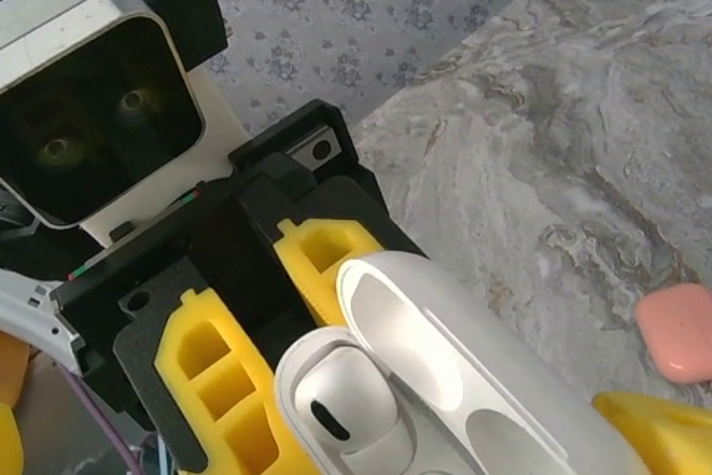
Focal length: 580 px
[request] What's the overall length of the earbud at pixel (347, 404), in inches?
[reply] ~0.9 in
[request] What's the straight distance from the charging case at pixel (494, 421) over to the earbud at pixel (347, 404), in inches?
[reply] ~1.0 in
[request] What's the actual width across the earbud at pixel (347, 404), in inches?
[reply] ~0.6 in
